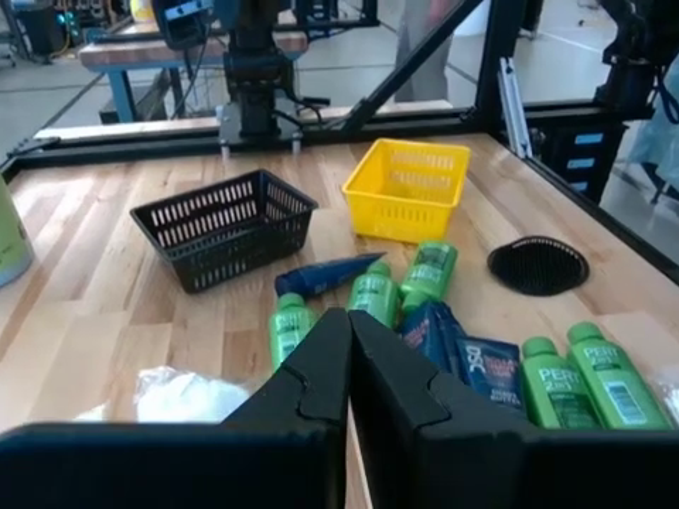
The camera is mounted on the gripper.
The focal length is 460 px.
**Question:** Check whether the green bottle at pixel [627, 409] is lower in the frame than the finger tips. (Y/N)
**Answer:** Y.

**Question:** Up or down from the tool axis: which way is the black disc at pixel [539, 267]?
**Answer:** Down.

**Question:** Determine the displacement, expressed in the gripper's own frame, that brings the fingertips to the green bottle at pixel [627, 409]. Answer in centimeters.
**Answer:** Right: 18.2 centimeters / down: 12.4 centimeters / forward: 13.1 centimeters.

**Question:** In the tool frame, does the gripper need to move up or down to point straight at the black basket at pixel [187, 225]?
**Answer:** Down.

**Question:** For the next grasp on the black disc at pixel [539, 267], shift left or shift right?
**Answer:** Right.

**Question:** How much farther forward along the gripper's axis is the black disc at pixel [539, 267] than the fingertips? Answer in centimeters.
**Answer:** 30.3 centimeters.

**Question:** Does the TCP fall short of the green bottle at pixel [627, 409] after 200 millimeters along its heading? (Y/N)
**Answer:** N.

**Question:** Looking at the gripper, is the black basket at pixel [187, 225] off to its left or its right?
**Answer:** Left.

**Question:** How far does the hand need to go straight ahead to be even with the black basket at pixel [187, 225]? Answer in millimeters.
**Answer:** 371 millimeters.

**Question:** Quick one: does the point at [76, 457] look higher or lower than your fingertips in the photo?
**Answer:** Lower.

